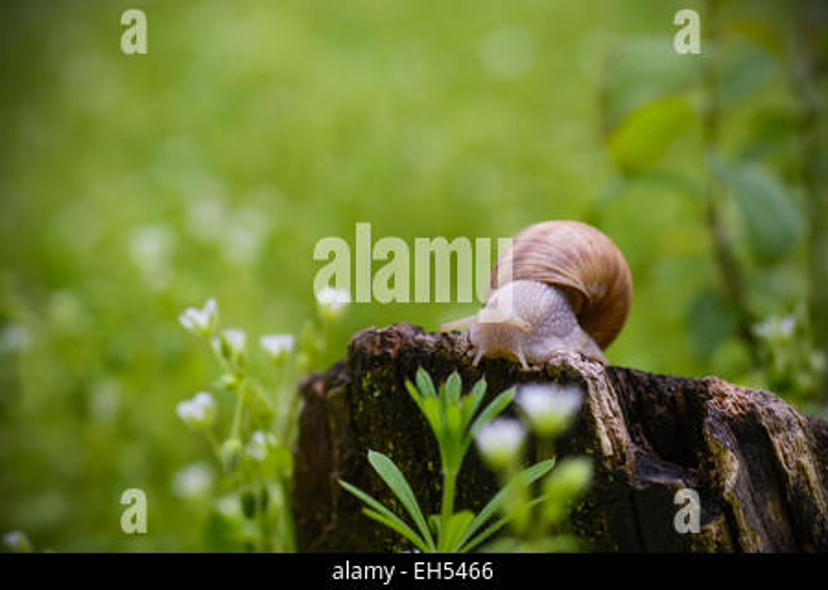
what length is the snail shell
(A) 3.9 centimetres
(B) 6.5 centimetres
(A)
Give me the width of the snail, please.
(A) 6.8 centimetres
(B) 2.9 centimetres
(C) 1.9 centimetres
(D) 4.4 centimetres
(D)
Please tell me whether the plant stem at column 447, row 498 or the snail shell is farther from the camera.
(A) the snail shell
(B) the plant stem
(A)
